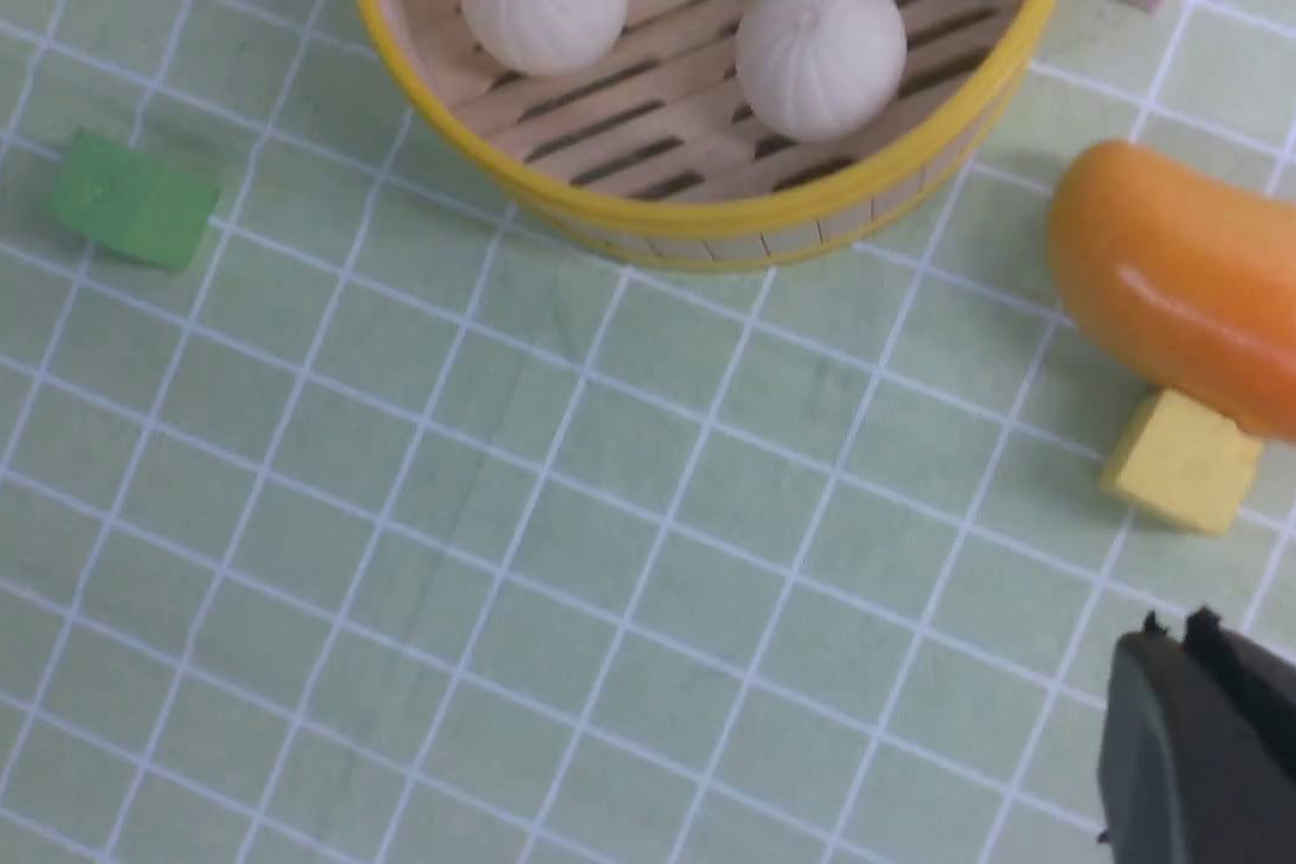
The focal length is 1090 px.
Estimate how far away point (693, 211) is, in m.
0.331
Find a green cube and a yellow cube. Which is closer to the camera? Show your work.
Green cube: at (130, 199), depth: about 39.1 cm
Yellow cube: at (1181, 469), depth: about 34.3 cm
Depths: 34.3 < 39.1
Answer: yellow cube
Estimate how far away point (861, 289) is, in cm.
39.1
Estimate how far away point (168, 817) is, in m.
0.425
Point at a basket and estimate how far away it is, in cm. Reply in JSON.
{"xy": [631, 151], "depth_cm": 37.7}
